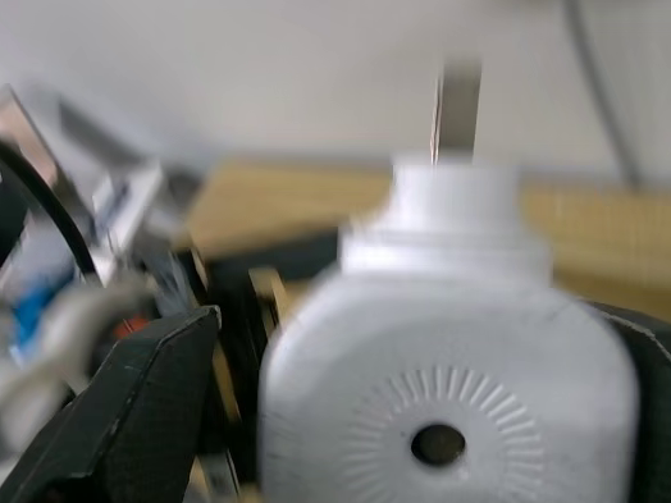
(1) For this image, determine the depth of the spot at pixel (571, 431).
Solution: Estimated at 0.071 metres.
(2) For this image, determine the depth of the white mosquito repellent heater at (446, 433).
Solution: Estimated at 0.077 metres.
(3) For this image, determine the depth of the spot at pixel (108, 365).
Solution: Estimated at 0.074 metres.
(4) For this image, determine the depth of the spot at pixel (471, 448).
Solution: Estimated at 0.075 metres.
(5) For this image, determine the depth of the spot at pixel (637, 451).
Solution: Estimated at 0.075 metres.
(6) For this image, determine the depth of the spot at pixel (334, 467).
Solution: Estimated at 0.077 metres.
